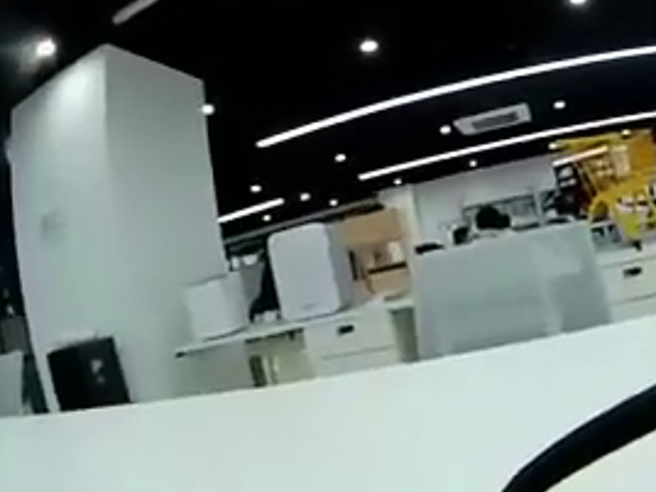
In the depth comparison of pixel (451, 299) and pixel (263, 383), the closer one is pixel (451, 299).
Out of pixel (512, 64) and pixel (461, 329), closest to the camera is pixel (461, 329).
The distance separating pixel (263, 383) and pixel (461, 329) is roughly 8 ft.
